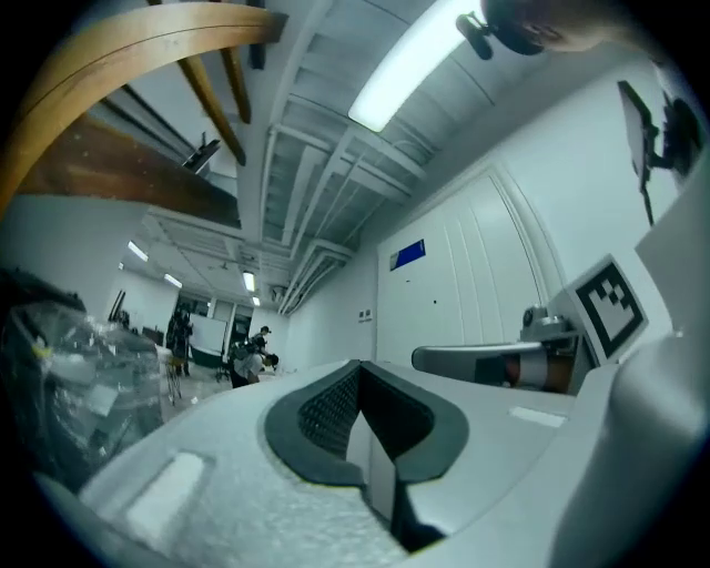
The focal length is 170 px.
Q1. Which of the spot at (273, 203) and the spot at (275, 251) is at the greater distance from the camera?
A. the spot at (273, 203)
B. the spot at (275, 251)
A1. B.

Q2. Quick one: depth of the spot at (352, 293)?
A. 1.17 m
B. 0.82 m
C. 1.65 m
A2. C.

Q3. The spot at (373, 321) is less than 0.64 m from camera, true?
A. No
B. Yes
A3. A.

